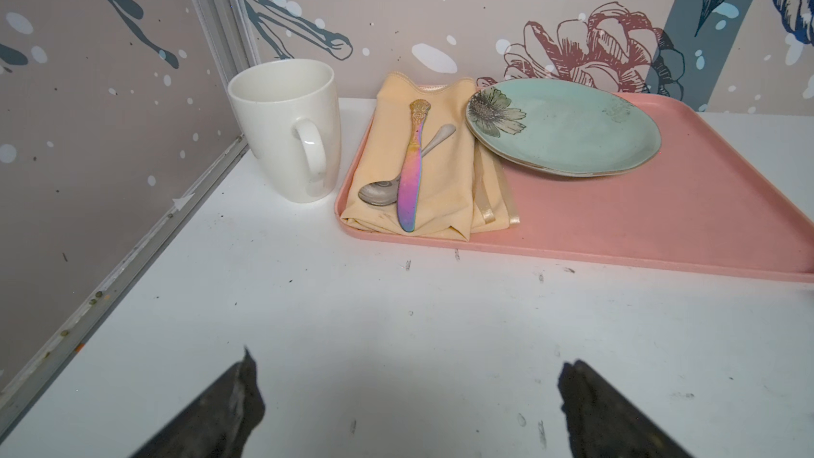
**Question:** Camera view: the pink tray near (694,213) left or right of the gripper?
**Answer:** Right.

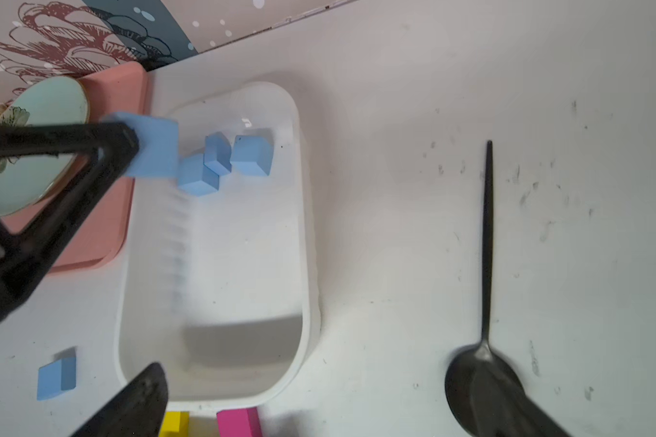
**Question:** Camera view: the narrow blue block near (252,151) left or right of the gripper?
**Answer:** Left.

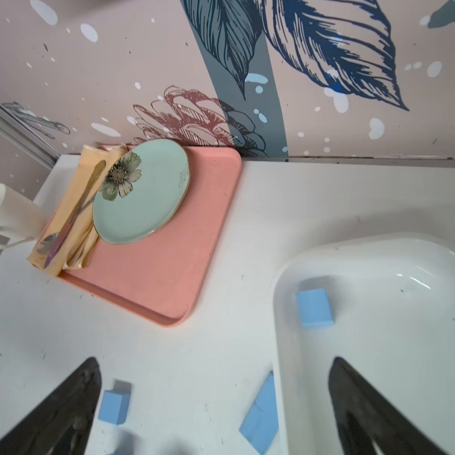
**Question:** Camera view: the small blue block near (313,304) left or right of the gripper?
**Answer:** Right.

